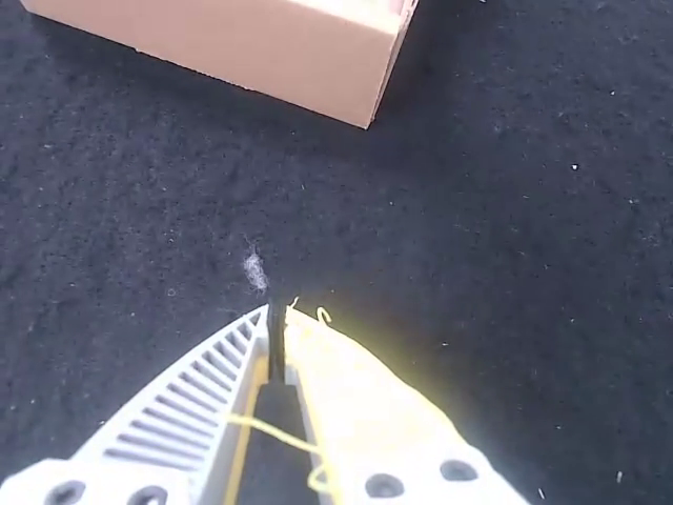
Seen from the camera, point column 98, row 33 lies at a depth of 8.0 inches.
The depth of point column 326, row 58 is 7.0 inches.
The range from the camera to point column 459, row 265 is 7.1 inches.
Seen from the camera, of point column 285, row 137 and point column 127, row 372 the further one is point column 285, row 137.
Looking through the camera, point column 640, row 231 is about 7.5 inches away.
